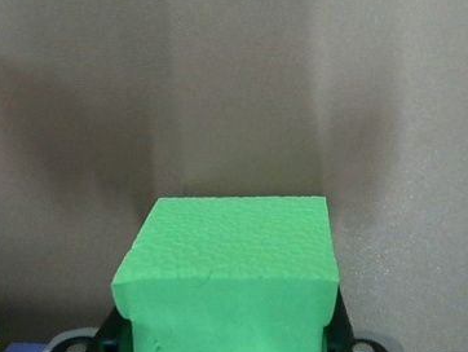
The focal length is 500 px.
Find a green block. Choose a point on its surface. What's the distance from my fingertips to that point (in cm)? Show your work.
Where the fingertips would meet: at (233, 324), depth ≈ 16.4 cm
Green block: at (225, 285), depth ≈ 12.5 cm
Forward = object depth - fingertip depth = 12.5 - 16.4 = -3.9 cm
Right of the fingertips ≈ 0.0 cm
Down from the fingertips ≈ -2.5 cm
Total distance = sqrt(forward^2 + right^2 + down^2) = sqrt((-3.9)^2 + 0.0^2 + (-2.5)^2) = 4.6 cm
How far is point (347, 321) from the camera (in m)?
0.13
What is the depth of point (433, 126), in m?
0.17
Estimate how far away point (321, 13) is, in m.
0.17
